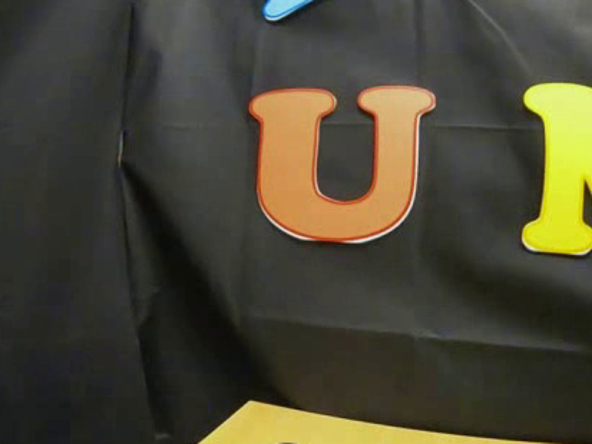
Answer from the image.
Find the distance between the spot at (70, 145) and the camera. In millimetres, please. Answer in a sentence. Relative to the camera, the spot at (70, 145) sits at a depth of 580 mm.
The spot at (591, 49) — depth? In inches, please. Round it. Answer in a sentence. Seen from the camera, the spot at (591, 49) lies at a depth of 14 in.
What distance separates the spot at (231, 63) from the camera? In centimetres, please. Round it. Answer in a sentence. Relative to the camera, the spot at (231, 63) sits at a depth of 51 cm.
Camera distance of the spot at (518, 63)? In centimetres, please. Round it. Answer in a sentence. The depth of the spot at (518, 63) is 40 cm.
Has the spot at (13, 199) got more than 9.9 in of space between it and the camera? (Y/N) Y
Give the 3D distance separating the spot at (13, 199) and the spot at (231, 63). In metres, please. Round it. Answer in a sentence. The distance from the spot at (13, 199) to the spot at (231, 63) is 0.33 m.
